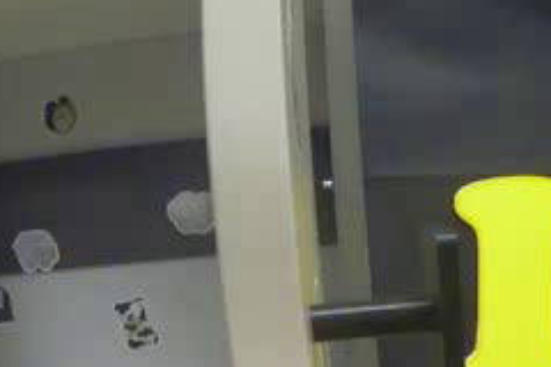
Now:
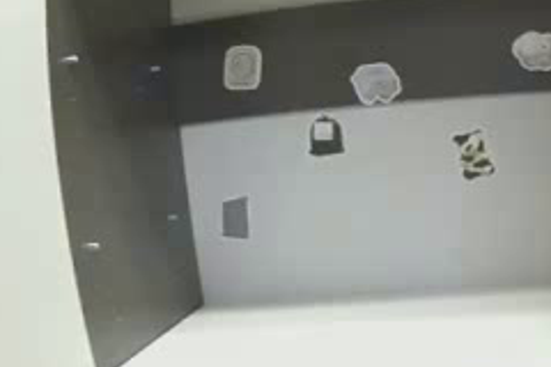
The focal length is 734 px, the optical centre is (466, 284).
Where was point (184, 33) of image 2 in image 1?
out of view
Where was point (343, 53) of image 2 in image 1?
[6, 220]
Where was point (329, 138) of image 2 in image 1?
out of view
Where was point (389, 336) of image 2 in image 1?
out of view
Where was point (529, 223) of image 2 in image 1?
out of view
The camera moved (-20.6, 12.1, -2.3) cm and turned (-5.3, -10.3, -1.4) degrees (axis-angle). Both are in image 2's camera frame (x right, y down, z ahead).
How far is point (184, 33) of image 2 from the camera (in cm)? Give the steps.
Same point in image 1: out of view, so can't triangulate
Depth: about 68.8 cm
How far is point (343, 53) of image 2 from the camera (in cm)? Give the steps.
Same point in image 1: (6, 220)
Lens distortion: too large to triangulate
Depth: about 69.6 cm
